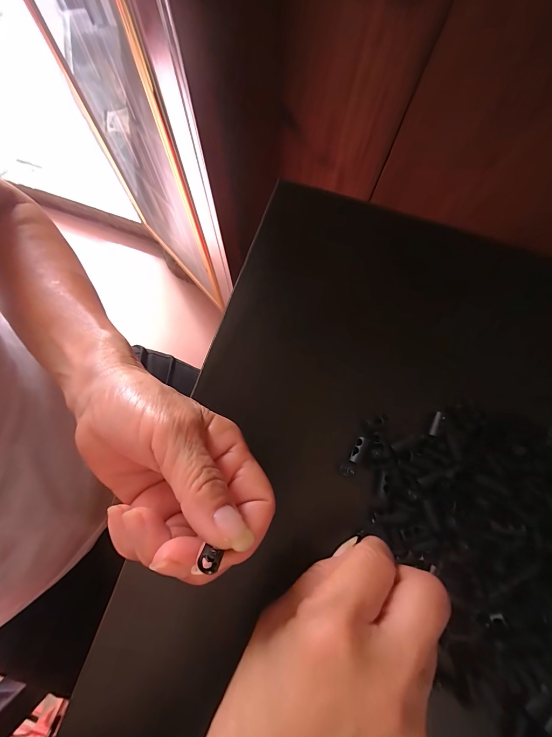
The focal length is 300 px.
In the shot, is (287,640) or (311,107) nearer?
(287,640)

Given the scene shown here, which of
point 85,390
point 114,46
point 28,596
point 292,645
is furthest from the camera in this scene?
point 114,46

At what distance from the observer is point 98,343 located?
187mm

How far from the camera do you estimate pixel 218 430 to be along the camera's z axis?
0.165 metres

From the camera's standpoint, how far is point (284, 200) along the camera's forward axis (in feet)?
0.916

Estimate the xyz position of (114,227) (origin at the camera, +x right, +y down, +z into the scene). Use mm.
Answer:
(-594, -515, 1118)

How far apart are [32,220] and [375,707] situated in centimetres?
36.5

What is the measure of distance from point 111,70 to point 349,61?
1614 millimetres

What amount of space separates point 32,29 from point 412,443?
109.51 inches

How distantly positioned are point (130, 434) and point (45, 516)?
7.67 inches

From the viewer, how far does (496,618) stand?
0.175 meters

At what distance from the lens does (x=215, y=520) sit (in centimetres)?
13.0

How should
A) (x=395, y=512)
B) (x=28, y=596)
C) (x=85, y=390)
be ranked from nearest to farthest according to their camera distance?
(x=85, y=390) < (x=395, y=512) < (x=28, y=596)

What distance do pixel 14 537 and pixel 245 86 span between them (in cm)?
49.4

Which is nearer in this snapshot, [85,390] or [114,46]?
[85,390]

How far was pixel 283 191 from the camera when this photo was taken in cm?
27.0

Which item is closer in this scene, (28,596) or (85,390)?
(85,390)

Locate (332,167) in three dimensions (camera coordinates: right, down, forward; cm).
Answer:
(7.5, -26.6, 40.4)

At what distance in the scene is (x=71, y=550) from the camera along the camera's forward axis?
0.294m

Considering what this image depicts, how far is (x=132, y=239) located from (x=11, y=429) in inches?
42.51

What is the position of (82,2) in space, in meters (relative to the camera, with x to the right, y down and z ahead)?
(-0.743, -1.404, 1.173)

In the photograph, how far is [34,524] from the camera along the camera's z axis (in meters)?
0.253

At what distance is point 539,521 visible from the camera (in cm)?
19.3
